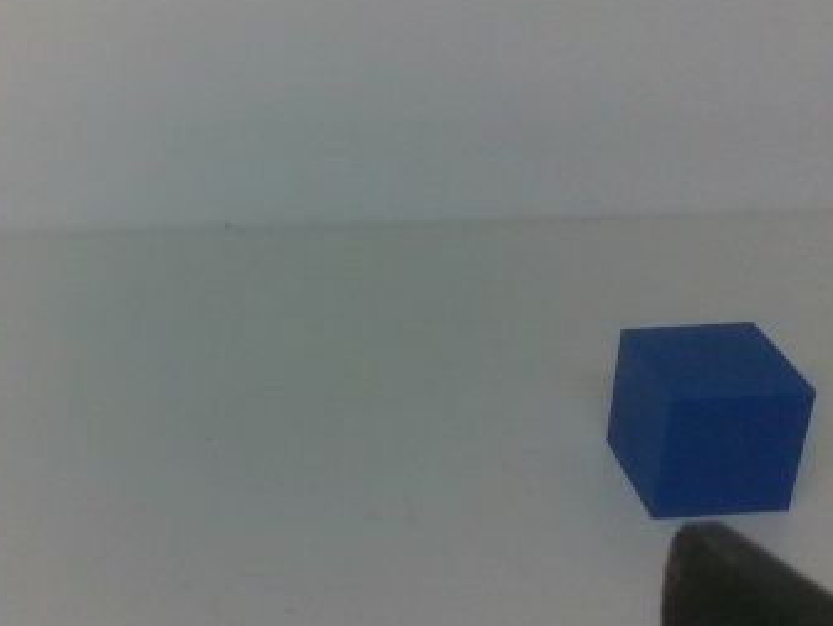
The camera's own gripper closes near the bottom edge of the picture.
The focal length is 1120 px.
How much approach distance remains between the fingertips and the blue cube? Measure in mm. 244 millimetres
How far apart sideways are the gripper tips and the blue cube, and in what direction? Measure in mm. 141 millimetres right
